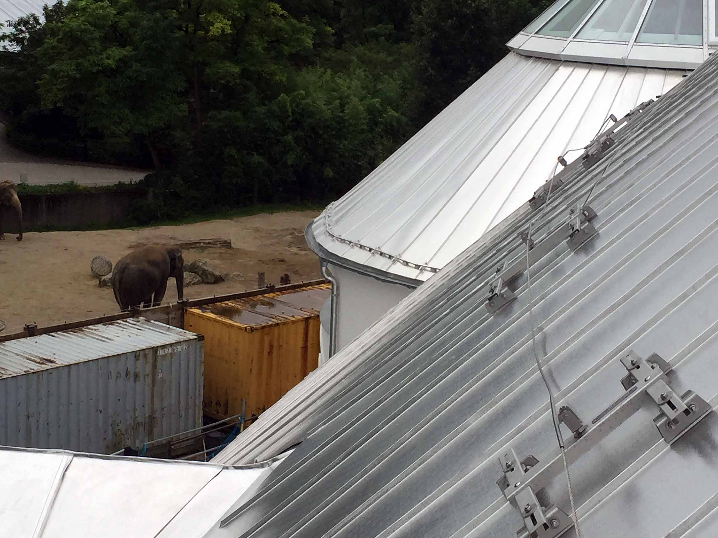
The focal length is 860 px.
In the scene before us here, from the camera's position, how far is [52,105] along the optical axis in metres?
33.7

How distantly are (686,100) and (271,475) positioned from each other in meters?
4.38

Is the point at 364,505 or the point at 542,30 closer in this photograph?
the point at 364,505

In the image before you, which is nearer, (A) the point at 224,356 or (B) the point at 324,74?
(A) the point at 224,356

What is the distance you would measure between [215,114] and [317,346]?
21651mm

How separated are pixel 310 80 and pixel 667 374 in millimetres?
37534

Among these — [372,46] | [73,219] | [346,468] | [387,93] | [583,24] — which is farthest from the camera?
[372,46]

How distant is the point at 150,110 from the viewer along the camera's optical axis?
3316 centimetres

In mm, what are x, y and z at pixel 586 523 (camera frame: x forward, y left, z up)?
(2713, -719, -803)

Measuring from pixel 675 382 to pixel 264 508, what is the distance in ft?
8.24

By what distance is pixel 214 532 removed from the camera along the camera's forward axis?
14.7ft

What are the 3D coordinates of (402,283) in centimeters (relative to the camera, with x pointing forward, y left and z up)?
(1022, -52, -17)

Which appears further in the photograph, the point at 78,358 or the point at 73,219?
the point at 73,219

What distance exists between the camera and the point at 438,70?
120ft

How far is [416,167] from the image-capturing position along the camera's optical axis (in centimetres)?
1200

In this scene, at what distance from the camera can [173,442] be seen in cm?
1381

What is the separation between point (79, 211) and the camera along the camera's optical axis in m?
32.7

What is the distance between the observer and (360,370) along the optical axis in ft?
21.1

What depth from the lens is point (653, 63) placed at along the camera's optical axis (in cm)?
1095

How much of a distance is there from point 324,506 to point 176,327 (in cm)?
1165

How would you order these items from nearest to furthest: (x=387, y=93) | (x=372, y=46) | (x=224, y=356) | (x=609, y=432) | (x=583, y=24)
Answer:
(x=609, y=432), (x=583, y=24), (x=224, y=356), (x=387, y=93), (x=372, y=46)

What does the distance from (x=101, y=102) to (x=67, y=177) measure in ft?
16.1

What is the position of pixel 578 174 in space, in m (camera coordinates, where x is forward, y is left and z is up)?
(7.40, -1.89, 0.82)
